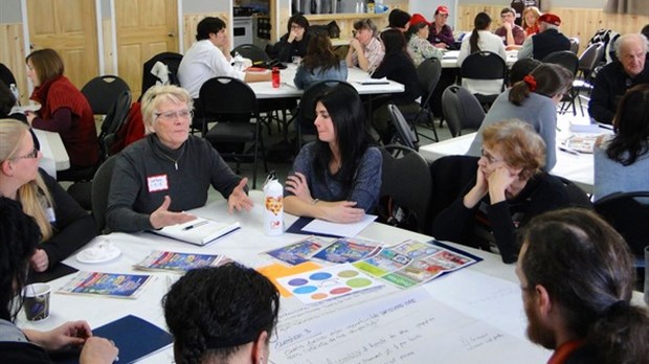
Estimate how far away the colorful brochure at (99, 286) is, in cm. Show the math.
Endpoints: (58, 291), (151, 276)
Physical size ≈ 29.9 cm
Size in pixels = √((151 - 58)² + (291 - 276)²) = 94 px
Focal length ≈ 710 px
Depth = focal length · physical size / size in pixels = 710 · 29.9 / 94 = 225.8 cm
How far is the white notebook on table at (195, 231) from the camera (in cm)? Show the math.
Endpoints: (151, 231), (240, 226)
Physical size ≈ 33.3 cm
Size in pixels = √((240 - 151)² + (231 - 226)²) = 89 px
Depth = focal length · physical size / size in pixels = 710 · 33.3 / 89 = 265.7 cm
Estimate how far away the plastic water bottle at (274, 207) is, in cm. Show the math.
Endpoints: (272, 171), (274, 235)
Physical size ≈ 23.9 cm
Size in pixels = √((274 - 272)² + (235 - 171)²) = 64 px
Depth = focal length · physical size / size in pixels = 710 · 23.9 / 64 = 265.1 cm
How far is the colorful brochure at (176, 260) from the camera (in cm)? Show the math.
Endpoints: (142, 259), (230, 261)
Physical size ≈ 29.8 cm
Size in pixels = √((230 - 142)² + (261 - 259)²) = 88 px
Depth = focal length · physical size / size in pixels = 710 · 29.8 / 88 = 240.4 cm
